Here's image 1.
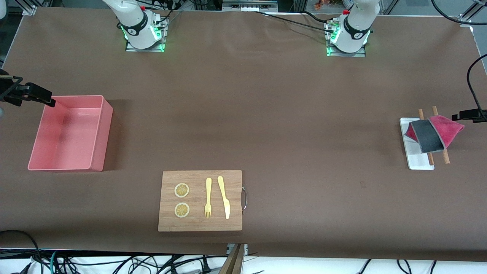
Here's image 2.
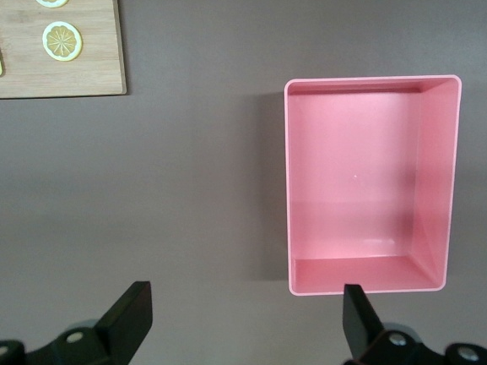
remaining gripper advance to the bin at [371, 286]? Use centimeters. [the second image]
about 33.0 centimeters

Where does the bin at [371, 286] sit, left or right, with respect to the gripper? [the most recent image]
right

